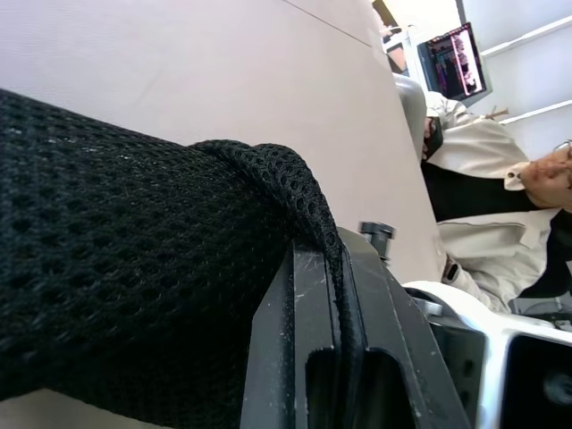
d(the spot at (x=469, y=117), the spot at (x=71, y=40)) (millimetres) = 1146
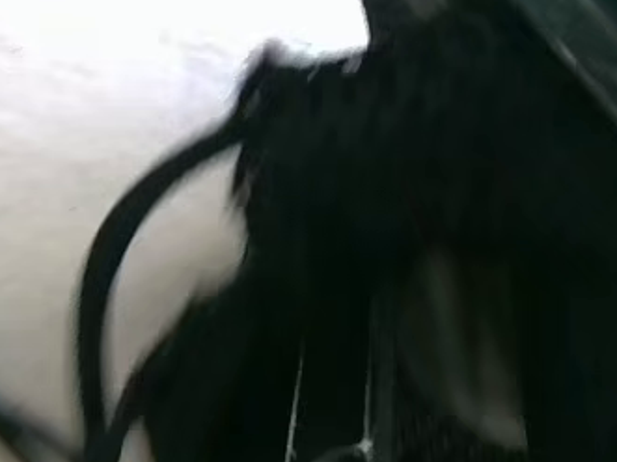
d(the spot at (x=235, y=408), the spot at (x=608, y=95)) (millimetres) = 40
